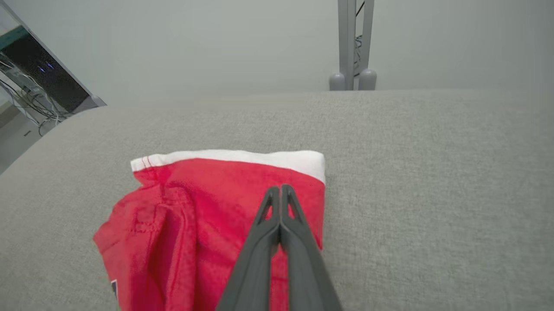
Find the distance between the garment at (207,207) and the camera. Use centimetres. roughly 14.9 centimetres
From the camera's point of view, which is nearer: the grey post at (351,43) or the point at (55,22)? the grey post at (351,43)
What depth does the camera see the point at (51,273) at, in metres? roughly 0.198 metres
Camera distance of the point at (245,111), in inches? roughly 11.7 inches
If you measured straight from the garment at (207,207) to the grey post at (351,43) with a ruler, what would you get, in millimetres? roughly 498 millimetres
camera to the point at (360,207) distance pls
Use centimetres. roughly 16.5 centimetres
